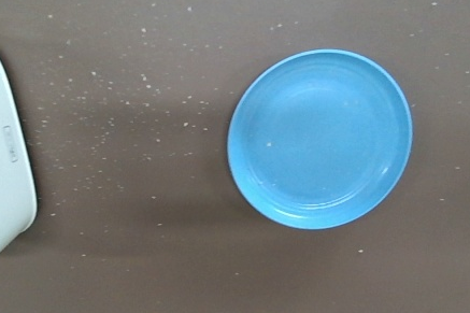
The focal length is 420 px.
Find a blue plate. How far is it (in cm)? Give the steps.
Position in the image: (318, 141)
Endpoints: (228, 139), (411, 139)
Span in pixels = 411 - 228 = 183 px
Real span ≈ 19.9 cm
Distance = focal length * real span / span in pixels = 420 * 19.9 / 183 = 45.7 cm
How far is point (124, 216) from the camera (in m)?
0.51
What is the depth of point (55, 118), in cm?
46.6
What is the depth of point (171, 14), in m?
0.42
